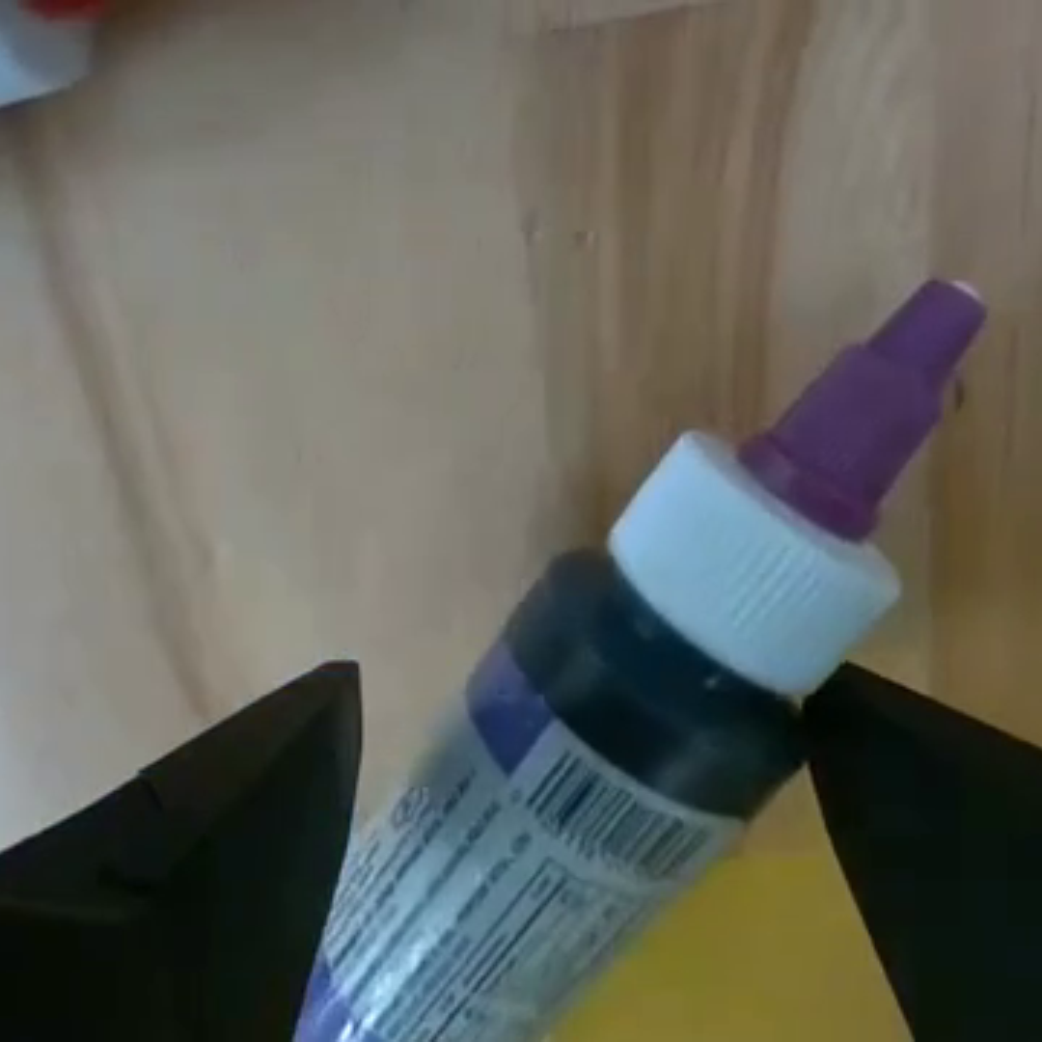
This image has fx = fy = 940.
depth reading for the white cap at (771,591):
8 centimetres
